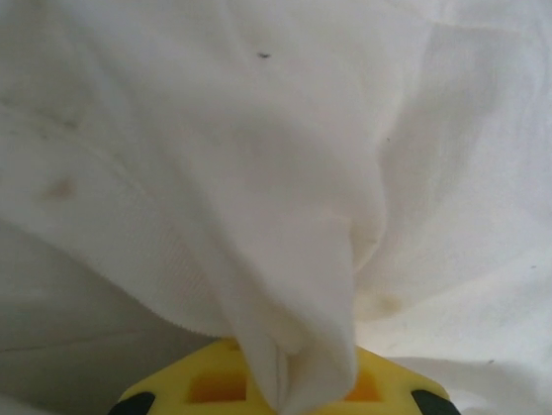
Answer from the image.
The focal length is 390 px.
Estimate the camera's range to point (373, 331).
Answer:
Its depth is about 4 inches.
How far off is point (528, 317) from whoever took this picture?
Answer:
The camera is 5 inches from point (528, 317).
Let me know the depth of point (517, 296).
Answer:
It's 5 inches away.
